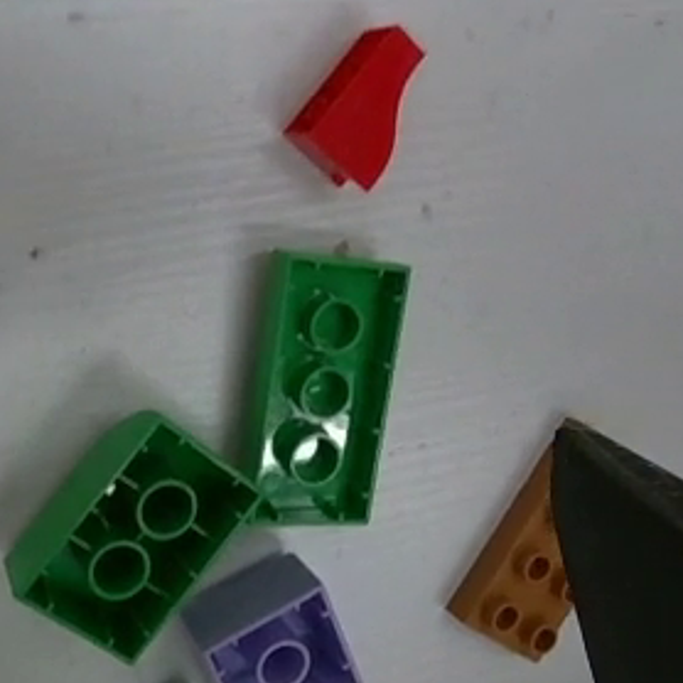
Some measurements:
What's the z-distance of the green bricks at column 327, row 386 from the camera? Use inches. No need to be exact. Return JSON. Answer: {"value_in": 9}
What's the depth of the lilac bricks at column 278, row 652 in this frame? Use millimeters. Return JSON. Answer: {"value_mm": 228}
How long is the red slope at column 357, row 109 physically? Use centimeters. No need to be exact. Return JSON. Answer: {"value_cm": 3}
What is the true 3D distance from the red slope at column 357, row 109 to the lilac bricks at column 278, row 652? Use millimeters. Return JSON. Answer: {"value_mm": 126}
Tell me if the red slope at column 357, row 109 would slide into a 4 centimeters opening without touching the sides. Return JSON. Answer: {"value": true}
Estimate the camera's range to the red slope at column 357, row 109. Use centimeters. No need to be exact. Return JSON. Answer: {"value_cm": 21}
